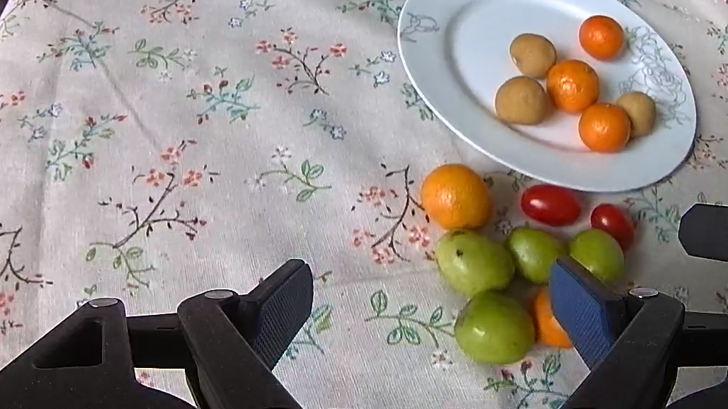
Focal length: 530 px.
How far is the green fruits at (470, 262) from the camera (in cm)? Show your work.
Actual span: about 3.1 cm
Edge pixels: (440, 270), (509, 253)
Apparent span = sqrt((509 - 440)^2 + (270 - 253)^2) = 71 px
Distance from the camera = focal length * actual span / apparent span = 530 * 3.1 / 71 = 23.1 cm
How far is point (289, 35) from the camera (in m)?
0.316
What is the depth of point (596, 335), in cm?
10.3
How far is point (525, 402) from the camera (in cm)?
20.1
